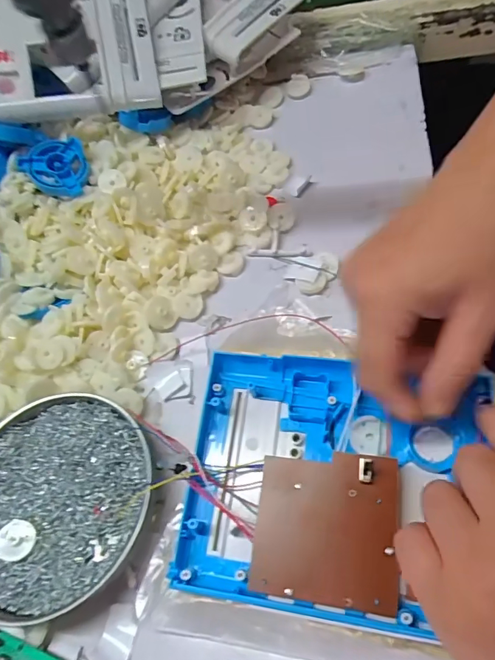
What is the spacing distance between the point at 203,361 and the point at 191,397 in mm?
29

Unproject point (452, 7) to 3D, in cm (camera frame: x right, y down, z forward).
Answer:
(20.0, -31.5, 44.6)

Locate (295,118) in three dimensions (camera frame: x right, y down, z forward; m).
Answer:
(0.046, -0.203, 0.440)

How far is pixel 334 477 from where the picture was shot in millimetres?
249

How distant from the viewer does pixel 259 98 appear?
45.6 cm

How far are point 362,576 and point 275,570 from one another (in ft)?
0.143

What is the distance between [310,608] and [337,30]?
505 millimetres

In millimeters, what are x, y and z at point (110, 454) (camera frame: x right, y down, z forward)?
(-93, 84, 309)

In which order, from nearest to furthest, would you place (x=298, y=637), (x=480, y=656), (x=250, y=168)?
(x=480, y=656) → (x=298, y=637) → (x=250, y=168)

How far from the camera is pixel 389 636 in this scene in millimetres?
215

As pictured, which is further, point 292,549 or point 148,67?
point 148,67

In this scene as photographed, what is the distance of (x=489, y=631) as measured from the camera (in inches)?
6.61

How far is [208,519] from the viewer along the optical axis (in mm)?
257

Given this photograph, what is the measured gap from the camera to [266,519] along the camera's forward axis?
0.813 ft

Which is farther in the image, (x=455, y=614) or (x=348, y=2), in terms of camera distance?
(x=348, y=2)

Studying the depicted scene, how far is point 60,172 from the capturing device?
1.262 ft

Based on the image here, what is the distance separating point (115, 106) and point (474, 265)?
0.332 m

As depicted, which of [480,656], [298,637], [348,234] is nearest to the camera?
[480,656]

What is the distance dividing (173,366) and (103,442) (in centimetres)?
7.2

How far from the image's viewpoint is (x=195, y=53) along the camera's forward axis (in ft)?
1.300

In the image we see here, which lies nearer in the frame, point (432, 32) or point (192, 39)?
point (192, 39)

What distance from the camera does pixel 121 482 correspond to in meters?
0.302

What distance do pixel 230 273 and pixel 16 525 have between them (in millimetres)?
231
